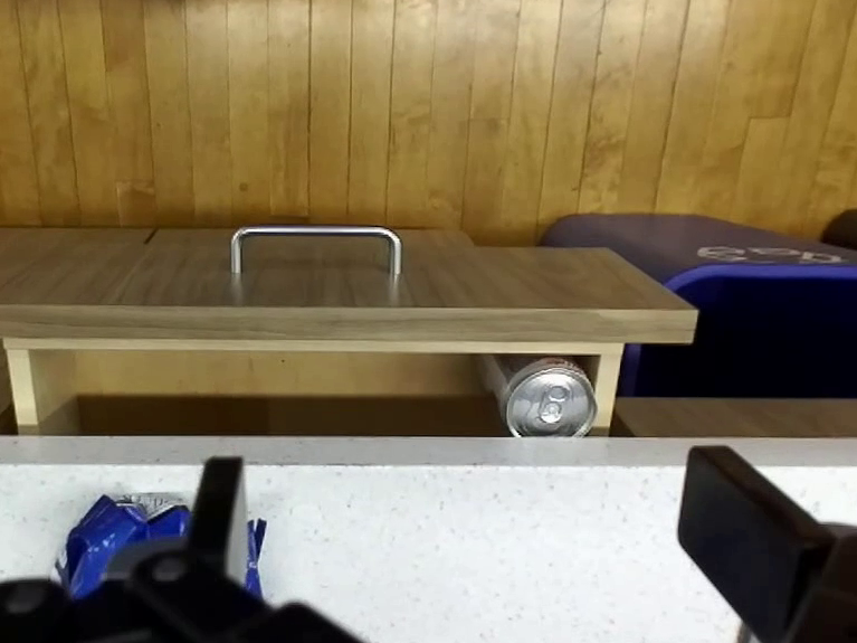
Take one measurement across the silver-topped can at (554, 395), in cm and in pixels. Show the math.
Actual size ≈ 5.8 cm
Edge pixels: (495, 395), (593, 395)
Apparent size = 593 − 495 = 98 px
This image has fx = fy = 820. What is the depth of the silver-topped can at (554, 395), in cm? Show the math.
Depth = focal length × actual size / apparent size = 820 × 5.8 / 98 = 48.5 cm
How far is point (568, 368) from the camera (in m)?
0.482
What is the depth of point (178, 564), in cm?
11.8
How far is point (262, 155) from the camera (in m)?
1.176
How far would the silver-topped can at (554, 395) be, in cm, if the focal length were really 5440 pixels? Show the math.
Depth = focal length × actual size / apparent size = 5440 × 5.8 / 98 = 322.0 cm
